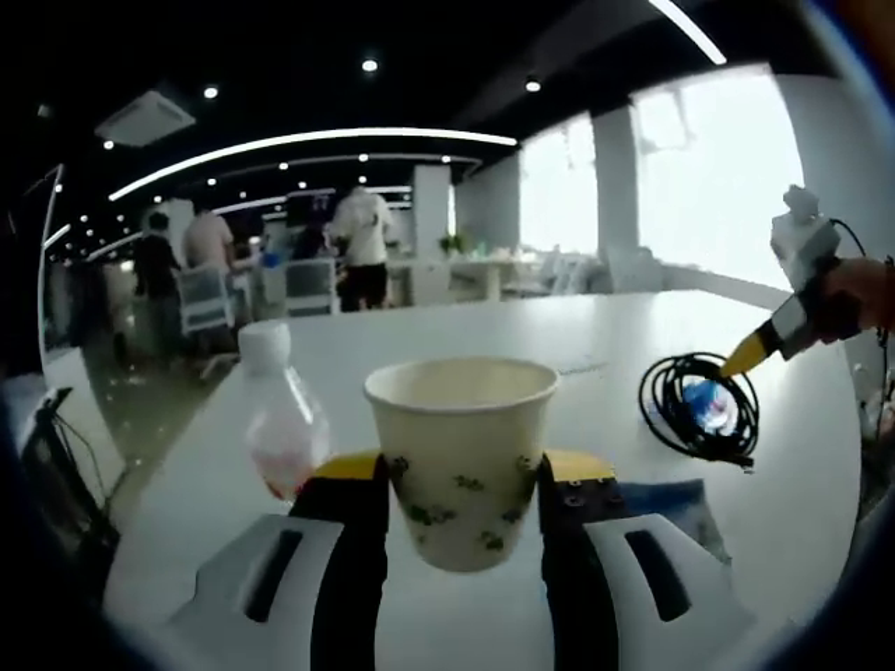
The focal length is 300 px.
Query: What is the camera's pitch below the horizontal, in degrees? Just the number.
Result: 17
